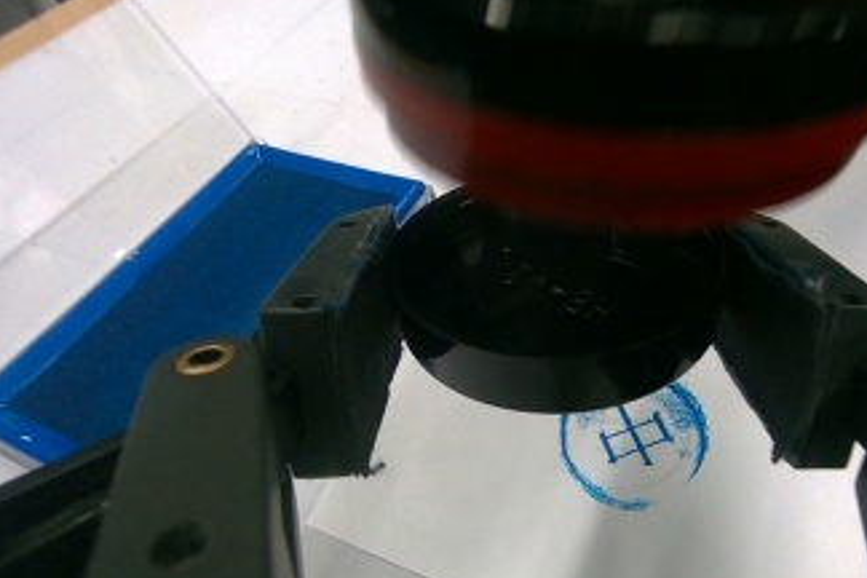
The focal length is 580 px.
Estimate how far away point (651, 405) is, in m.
0.17
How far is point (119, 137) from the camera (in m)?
0.28
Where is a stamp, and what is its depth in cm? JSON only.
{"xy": [638, 442], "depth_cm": 16.1}
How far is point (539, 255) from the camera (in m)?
0.10
